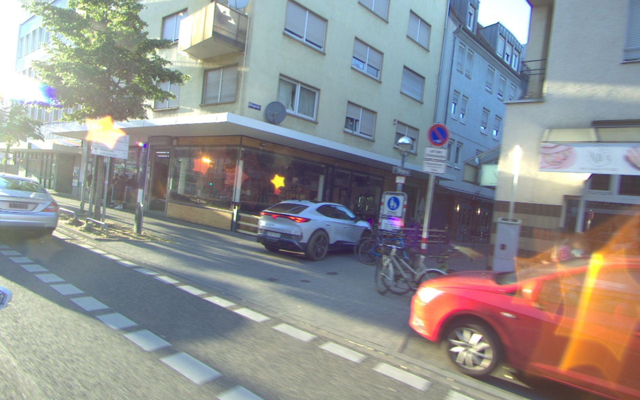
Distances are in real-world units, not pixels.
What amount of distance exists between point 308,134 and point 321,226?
6.87 meters

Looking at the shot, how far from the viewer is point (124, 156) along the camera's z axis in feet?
34.4

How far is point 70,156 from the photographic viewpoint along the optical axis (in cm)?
2414

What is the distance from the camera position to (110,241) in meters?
8.87

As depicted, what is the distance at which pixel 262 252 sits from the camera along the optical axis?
959cm

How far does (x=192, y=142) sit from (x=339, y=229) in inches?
335

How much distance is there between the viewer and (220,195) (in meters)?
16.8

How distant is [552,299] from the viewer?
126 inches

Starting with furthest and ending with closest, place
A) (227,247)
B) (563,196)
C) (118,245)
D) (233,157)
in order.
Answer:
(233,157)
(227,247)
(118,245)
(563,196)

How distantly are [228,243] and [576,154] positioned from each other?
9.06 meters

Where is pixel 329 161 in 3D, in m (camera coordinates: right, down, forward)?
(0.38, -2.16, 15.63)

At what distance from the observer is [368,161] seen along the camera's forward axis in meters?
15.8

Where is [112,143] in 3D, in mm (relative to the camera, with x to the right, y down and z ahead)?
(-6472, -1938, 10164)

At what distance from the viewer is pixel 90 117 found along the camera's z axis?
30.0 ft

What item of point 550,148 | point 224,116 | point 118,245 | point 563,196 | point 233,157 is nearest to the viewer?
point 550,148

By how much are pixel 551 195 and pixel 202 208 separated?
1195cm

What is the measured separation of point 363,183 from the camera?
1729 centimetres

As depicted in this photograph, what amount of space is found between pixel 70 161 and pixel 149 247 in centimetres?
2130

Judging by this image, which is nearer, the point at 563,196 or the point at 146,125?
the point at 563,196

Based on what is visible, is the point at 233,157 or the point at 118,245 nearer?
the point at 118,245

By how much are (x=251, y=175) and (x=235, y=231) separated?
665 centimetres

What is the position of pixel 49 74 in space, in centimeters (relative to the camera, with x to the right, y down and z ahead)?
(-803, -381, 972)

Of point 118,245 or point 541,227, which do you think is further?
point 118,245
